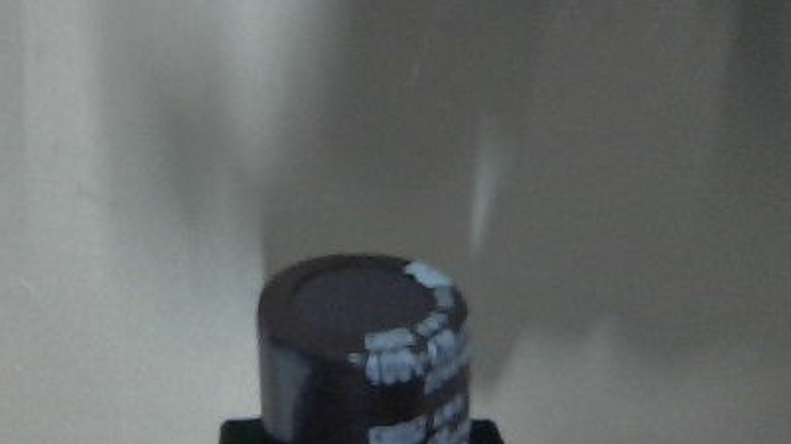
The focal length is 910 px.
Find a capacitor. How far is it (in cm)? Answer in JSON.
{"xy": [361, 332], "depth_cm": 12.5}
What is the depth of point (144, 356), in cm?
19.0
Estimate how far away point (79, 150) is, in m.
0.177
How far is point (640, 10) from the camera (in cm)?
15.0
